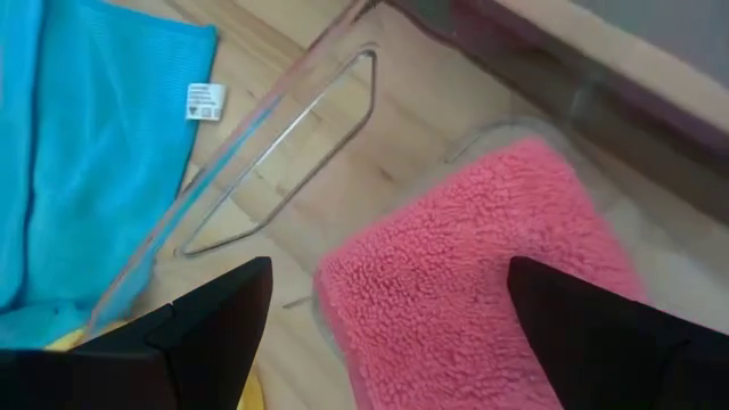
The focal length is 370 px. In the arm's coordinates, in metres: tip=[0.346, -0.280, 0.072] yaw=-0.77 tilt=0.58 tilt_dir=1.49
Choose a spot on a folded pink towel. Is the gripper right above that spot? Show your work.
Folded pink towel: at (478, 286)
Going straight down, the gripper lands at: (415, 264)
Gap right in the picture ~ 0.021 m
Gap up in the picture ~ -0.007 m
Picture right, in the arm's axes = (cos(yaw), sin(yaw)) = (cos(-0.77), sin(-0.77)) = (0.718, -0.696)
Picture up, in the arm's axes = (-sin(yaw), cos(yaw)) = (0.696, 0.718)
Move = gap right * picture right + gap up * picture up = 0.021 * (0.718, -0.696) + (-0.007) * (0.696, 0.718) = (0.010, -0.020) m
New position = tip + move = (0.346, -0.280) + (0.010, -0.020) = (0.356, -0.300) m
Length of the move = sqrt(0.010**2 + (-0.020)**2) = 0.022 m
Lined up (within 0.02 m)? 0.022 >= 0.02, so no
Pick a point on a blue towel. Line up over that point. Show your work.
Blue towel: at (80, 149)
Going straight down, the gripper lands at: (415, 264)
Gap right in the picture ~ -0.238 m
Gap up in the picture ~ 0.067 m
Picture right, in the arm's axes = (cos(yaw), sin(yaw)) = (cos(-0.77), sin(-0.77)) = (0.718, -0.696)
Picture up, in the arm's axes = (-sin(yaw), cos(yaw)) = (0.696, 0.718)
Move = gap right * picture right + gap up * picture up = -0.238 * (0.718, -0.696) + 0.067 * (0.696, 0.718) = (-0.124, 0.214) m
New position = tip + move = (0.346, -0.280) + (-0.124, 0.214) = (0.222, -0.066) m
Length of the move = sqrt((-0.124)**2 + 0.214**2) = 0.247 m
Already lined up (within 0.02 m)? 0.247 >= 0.02, so no
